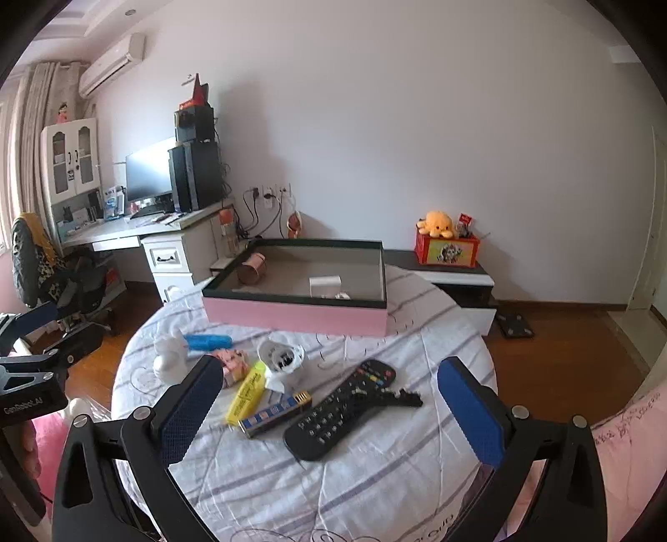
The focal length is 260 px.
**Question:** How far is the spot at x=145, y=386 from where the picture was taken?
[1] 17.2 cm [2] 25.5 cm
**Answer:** [2]

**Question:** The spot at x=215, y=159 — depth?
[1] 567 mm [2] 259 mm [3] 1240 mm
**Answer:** [3]

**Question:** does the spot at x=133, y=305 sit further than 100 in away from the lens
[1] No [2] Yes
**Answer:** [1]

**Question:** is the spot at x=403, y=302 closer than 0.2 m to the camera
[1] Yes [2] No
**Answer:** [2]

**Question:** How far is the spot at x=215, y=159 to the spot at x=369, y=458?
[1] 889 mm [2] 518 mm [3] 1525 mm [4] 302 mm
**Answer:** [3]

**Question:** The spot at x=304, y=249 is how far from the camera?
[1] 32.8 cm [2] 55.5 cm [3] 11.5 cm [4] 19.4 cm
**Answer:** [2]

